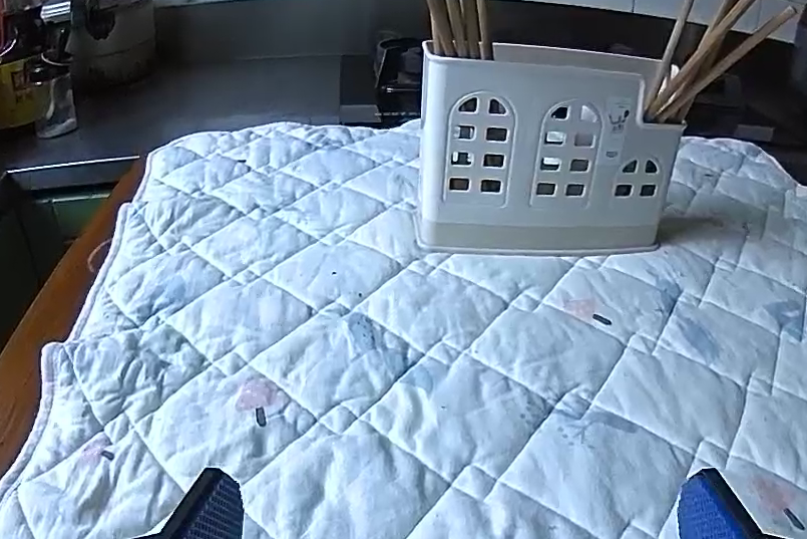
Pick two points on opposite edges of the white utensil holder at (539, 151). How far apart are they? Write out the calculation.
Real span ≈ 15.7 cm
Edge pixels: (547, 253), (554, 48)
Span in pixels = sqrt((554 - 547)^2 + (253 - 48)^2) = 205 px
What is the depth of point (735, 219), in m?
0.55
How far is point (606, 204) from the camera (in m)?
0.45
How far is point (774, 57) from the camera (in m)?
1.24
